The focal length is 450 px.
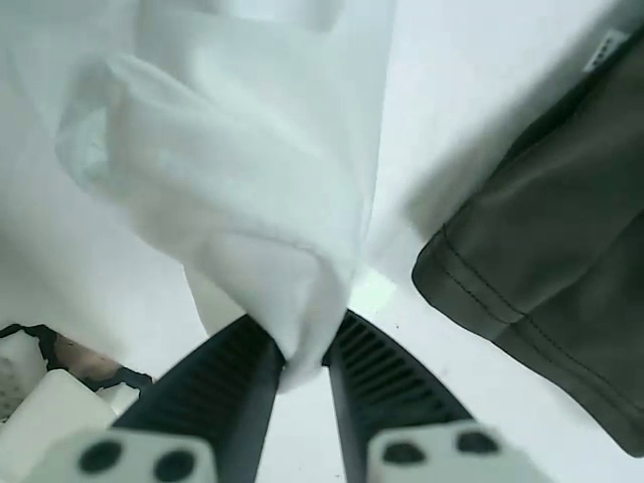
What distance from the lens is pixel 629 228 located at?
0.465 ft

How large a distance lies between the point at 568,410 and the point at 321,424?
11.4 centimetres

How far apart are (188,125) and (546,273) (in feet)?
0.395

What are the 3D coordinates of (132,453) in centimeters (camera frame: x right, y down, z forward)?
(-3.1, 3.3, 7.0)

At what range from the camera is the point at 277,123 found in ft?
0.442

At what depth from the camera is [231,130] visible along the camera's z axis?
0.427 ft

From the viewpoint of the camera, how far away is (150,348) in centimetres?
21.6

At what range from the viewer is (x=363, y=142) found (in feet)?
0.478

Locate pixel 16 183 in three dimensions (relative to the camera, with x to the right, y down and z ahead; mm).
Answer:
(-126, -23, 182)

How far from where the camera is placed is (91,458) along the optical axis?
2.72 inches

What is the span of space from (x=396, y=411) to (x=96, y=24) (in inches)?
5.66

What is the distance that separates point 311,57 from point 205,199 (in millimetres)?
52

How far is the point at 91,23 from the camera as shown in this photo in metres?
0.143

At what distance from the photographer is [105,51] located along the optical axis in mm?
144

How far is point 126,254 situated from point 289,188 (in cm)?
9.7

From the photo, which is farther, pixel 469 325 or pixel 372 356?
pixel 469 325

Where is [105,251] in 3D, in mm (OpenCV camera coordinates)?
(-96, 4, 192)

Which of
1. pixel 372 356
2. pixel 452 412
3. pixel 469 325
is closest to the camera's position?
pixel 452 412

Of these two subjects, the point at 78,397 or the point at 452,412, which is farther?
the point at 78,397

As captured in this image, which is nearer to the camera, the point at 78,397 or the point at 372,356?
the point at 372,356

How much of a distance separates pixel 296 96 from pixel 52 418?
183 mm

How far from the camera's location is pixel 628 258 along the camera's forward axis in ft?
0.472

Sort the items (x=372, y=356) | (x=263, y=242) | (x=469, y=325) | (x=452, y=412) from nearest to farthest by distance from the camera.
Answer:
(x=452, y=412)
(x=372, y=356)
(x=263, y=242)
(x=469, y=325)
